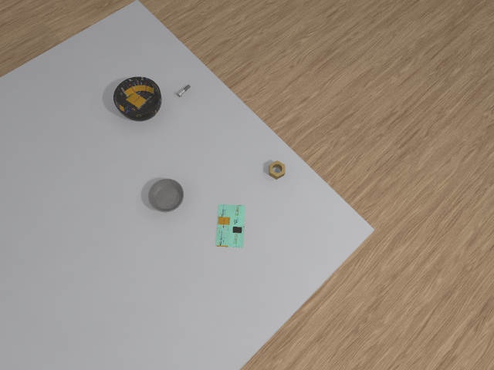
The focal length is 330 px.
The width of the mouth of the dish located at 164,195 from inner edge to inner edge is 6.7 cm.
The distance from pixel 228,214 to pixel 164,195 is 13.6 cm.
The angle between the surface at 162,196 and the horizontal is 0 deg.
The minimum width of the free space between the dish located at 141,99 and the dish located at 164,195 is 14.4 cm.
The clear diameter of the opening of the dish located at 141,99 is 9.3 cm.
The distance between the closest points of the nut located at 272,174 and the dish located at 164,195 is 18.0 cm.
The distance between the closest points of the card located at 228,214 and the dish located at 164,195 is 7.2 cm.
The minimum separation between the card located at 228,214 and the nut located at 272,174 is 8.6 cm.
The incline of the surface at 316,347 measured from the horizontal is 0 deg.
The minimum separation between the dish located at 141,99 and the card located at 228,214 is 24.2 cm.
